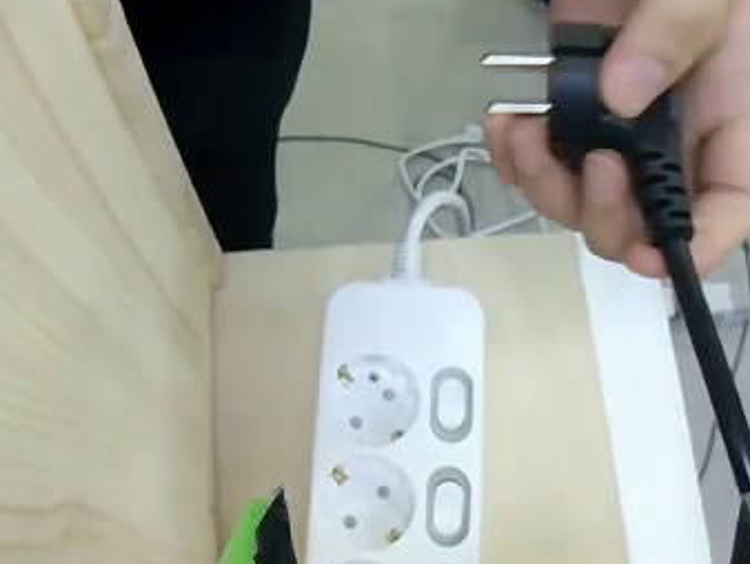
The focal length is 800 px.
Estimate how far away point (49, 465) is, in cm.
15.2
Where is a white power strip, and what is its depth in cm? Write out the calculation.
Pixel: (398, 460)
Edges: (314, 493), (480, 498)
Apparent size = sqrt((480 - 314)**2 + (498 - 493)**2) = 166 px
Real size ~ 6.6 cm
Distance from the camera = focal length * real size / apparent size = 800 * 6.6 / 166 = 31.8 cm
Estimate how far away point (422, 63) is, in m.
1.535
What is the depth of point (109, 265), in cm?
20.5
